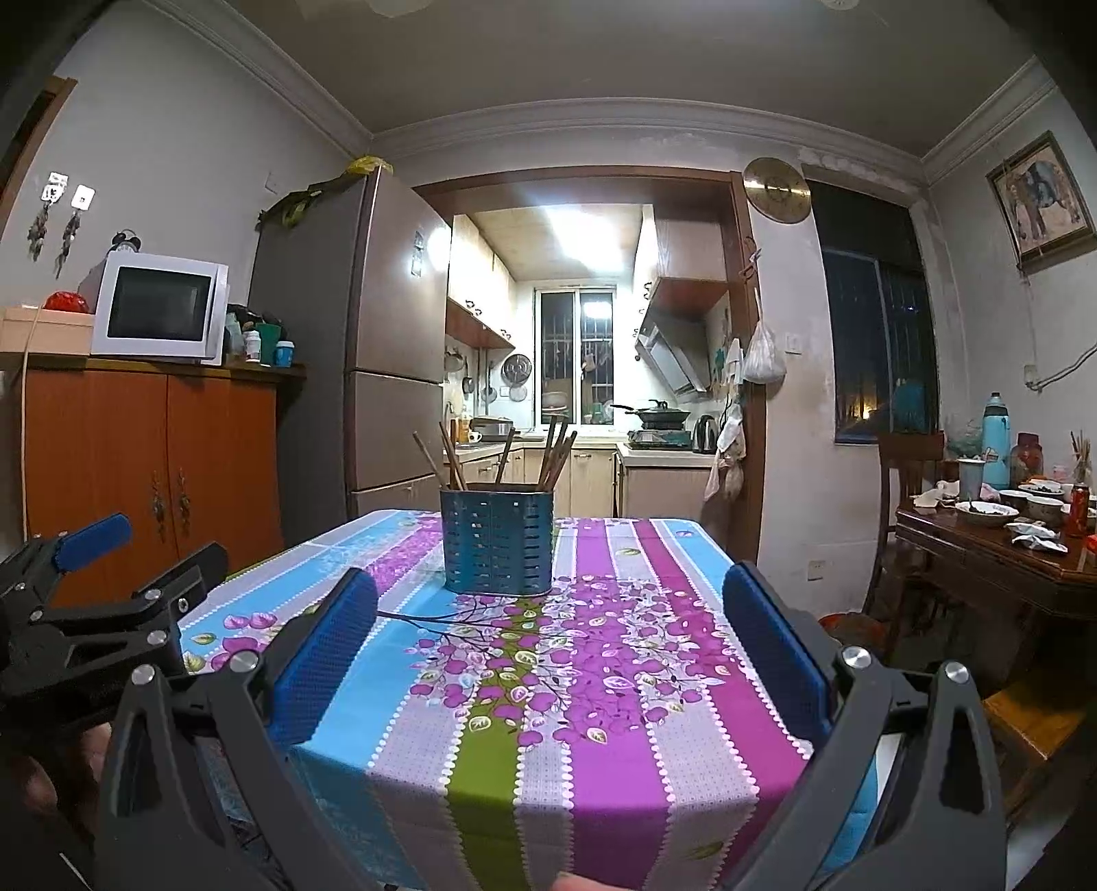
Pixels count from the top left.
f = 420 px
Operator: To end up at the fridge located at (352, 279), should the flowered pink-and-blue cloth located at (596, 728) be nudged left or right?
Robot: Left
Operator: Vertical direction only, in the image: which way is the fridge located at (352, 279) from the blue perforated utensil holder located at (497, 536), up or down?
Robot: Up
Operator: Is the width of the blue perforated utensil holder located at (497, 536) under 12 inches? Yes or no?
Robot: Yes
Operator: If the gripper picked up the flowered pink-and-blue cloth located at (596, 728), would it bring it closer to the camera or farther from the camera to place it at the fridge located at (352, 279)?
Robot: Farther
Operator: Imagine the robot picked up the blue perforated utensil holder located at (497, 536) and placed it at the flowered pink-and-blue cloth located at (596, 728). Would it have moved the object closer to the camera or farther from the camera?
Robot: Closer
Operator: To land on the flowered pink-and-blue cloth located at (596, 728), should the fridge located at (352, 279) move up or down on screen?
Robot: Down
